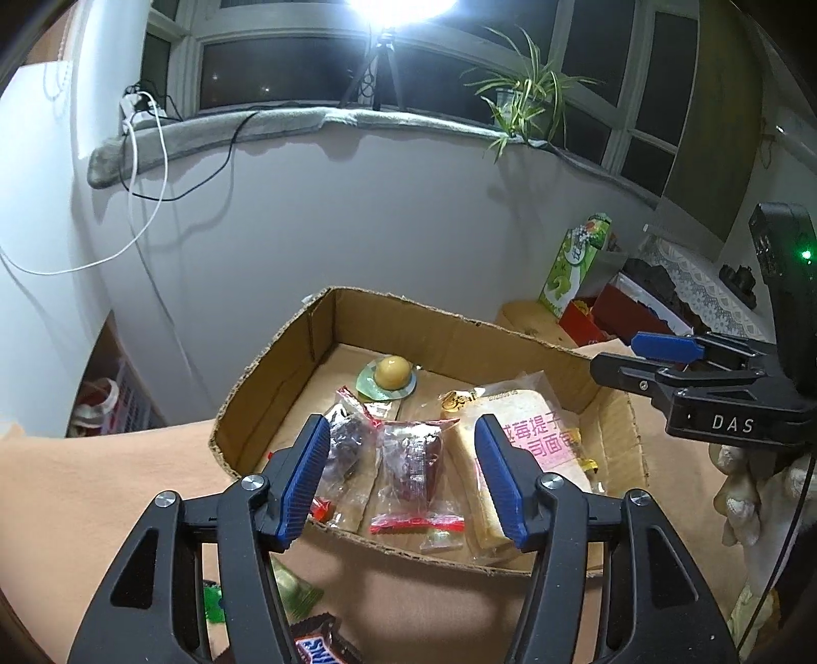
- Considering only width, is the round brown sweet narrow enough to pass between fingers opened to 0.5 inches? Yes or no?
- No.
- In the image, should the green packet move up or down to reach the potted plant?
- Up.
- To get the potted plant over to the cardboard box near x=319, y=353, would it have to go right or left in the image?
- Left.
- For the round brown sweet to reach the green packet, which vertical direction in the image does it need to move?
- Down.
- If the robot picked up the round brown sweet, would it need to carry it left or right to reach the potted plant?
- Right.
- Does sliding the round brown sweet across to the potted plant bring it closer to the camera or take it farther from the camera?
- Farther.
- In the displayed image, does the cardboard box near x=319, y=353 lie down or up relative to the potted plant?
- Down.
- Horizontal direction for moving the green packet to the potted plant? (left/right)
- Right.
